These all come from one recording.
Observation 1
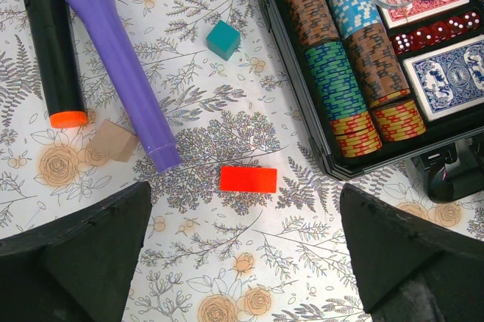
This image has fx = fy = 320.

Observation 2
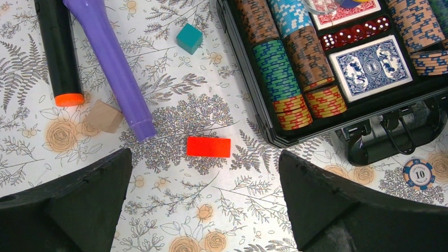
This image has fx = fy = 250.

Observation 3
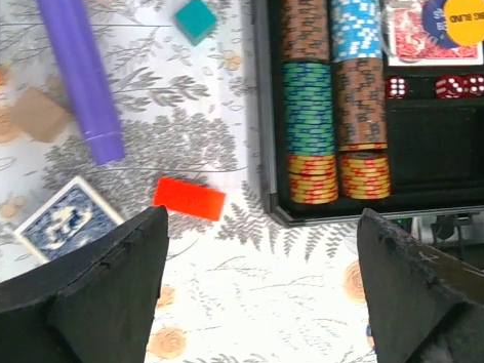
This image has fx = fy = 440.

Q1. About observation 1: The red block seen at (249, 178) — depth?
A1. 12.1 inches

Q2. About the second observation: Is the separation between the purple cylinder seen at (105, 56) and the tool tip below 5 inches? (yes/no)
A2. no

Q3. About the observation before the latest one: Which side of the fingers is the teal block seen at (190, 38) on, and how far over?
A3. left by 0.7 inches

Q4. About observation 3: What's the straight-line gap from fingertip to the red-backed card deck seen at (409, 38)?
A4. 11.2 inches

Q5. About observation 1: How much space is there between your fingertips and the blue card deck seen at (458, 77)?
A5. 11.1 inches

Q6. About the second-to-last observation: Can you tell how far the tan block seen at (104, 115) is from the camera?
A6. 11.7 inches

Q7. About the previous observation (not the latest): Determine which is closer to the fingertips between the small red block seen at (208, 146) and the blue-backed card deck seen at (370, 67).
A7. the small red block

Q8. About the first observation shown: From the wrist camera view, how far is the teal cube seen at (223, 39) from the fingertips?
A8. 8.2 inches

